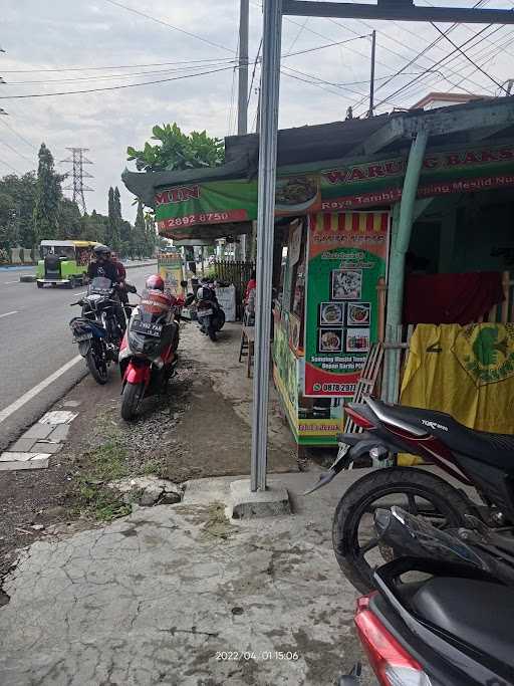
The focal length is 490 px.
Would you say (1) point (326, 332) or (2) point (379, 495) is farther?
(1) point (326, 332)

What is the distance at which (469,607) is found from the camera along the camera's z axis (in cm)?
128

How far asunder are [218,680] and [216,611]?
1.37 ft

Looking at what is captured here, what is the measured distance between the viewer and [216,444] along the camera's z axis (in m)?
4.74

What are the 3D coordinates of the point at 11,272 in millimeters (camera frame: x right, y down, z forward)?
(-17326, -4960, 34875)

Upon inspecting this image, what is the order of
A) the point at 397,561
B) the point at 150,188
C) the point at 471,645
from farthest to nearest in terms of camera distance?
the point at 150,188
the point at 397,561
the point at 471,645

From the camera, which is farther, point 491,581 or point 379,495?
point 379,495

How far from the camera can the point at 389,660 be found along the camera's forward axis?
4.06 feet

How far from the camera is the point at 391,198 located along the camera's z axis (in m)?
3.76

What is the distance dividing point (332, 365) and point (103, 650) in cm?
270

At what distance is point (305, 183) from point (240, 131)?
10742 mm

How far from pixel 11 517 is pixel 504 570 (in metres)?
3.17

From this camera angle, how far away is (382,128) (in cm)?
338

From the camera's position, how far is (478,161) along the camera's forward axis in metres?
3.71

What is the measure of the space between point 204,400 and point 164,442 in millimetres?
1346

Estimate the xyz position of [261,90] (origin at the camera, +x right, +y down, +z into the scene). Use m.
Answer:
(0.03, -1.64, 3.22)

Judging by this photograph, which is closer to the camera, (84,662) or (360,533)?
(84,662)

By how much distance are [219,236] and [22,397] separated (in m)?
3.92

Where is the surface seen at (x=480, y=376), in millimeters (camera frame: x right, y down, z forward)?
(1785, 265, 3949)

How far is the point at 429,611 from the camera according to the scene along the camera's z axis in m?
1.30

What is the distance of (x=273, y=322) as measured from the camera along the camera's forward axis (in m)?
6.81

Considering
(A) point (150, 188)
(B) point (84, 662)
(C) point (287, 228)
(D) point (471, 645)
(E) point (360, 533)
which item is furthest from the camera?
(C) point (287, 228)

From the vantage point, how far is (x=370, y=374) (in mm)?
4055
